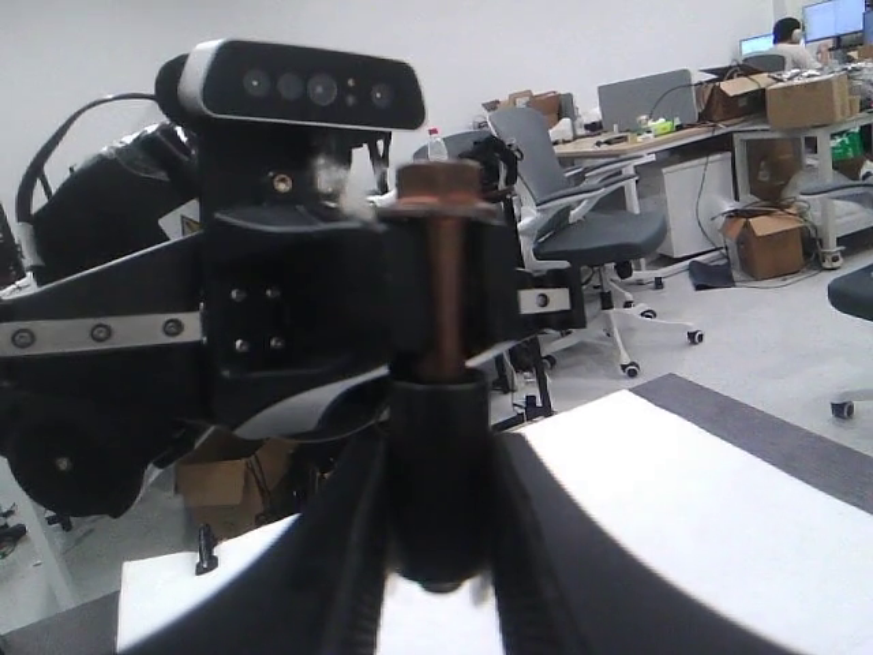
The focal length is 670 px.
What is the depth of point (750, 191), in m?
3.51
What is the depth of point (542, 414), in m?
2.36
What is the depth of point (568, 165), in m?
3.70
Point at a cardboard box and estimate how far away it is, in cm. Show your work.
Pixel: (813, 101)
Edges: (805, 79), (810, 126)
Apparent size = sqrt((810 - 805)**2 + (126 - 79)**2) = 47 px
Actual size ~ 20.7 cm
Depth = focal length * actual size / apparent size = 670 * 20.7 / 47 = 295.1 cm
